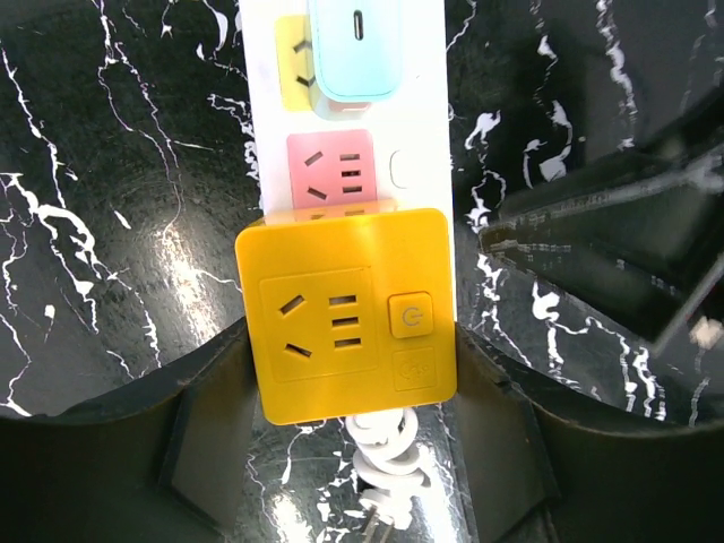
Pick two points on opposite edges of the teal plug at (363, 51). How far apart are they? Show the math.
True size ≈ 2.6 cm
Edges: (313, 51), (402, 51)
Size in the image = 402 - 313 = 89 px
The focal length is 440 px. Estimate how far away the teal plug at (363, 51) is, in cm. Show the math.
Depth = focal length · true size / size in the image = 440 · 2.6 / 89 = 12.9 cm
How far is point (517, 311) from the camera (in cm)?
26.0
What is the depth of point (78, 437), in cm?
5.0
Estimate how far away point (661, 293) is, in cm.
16.0
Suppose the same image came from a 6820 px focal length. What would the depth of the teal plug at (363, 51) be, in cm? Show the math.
Depth = focal length · true size / size in the image = 6820 · 2.6 / 89 = 199.2 cm
